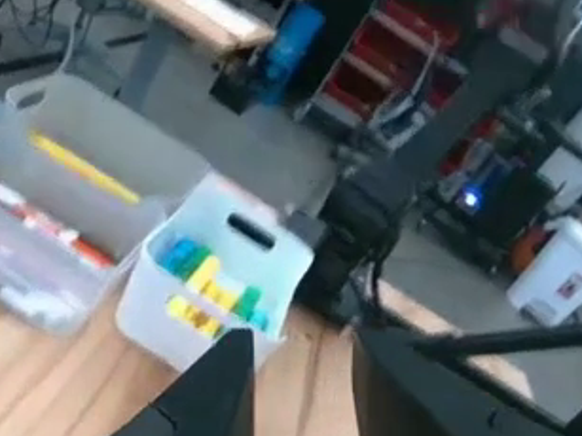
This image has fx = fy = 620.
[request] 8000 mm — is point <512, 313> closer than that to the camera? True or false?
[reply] True
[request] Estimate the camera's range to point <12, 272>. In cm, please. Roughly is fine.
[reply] I'd estimate 46 cm.
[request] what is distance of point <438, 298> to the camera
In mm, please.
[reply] Roughly 3266 mm from the viewpoint.
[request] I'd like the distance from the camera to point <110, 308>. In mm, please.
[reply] 520 mm from the camera.
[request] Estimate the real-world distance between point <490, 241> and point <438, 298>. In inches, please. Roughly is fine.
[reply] Straight line: 41 in.
